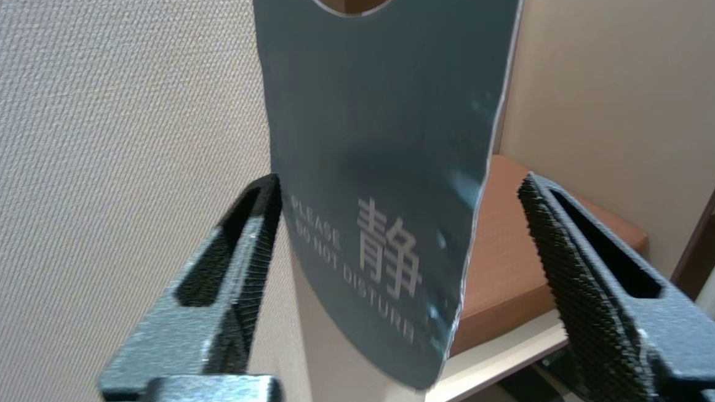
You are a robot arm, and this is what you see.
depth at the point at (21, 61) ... 5.1 inches
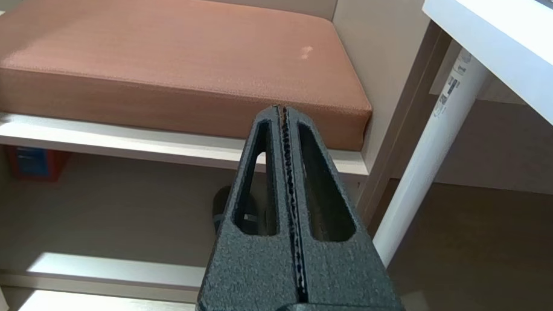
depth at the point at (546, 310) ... 40.0 inches
